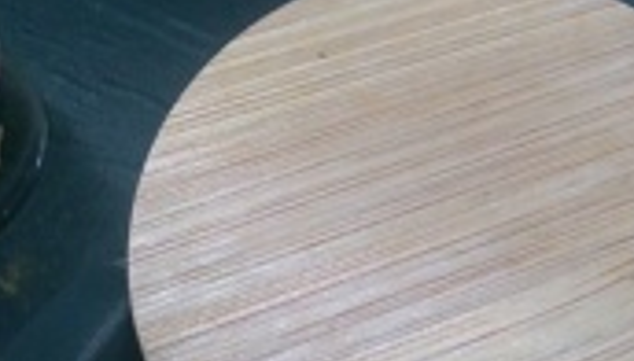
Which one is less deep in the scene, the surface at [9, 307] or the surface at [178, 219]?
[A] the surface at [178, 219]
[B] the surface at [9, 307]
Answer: A
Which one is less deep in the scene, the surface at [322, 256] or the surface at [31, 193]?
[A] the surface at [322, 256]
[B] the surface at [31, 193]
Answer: A
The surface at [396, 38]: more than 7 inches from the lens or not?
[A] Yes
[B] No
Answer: B
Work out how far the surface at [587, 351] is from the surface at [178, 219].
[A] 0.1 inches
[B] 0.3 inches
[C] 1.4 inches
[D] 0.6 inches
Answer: C
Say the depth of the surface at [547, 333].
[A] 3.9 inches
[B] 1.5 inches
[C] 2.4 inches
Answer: C
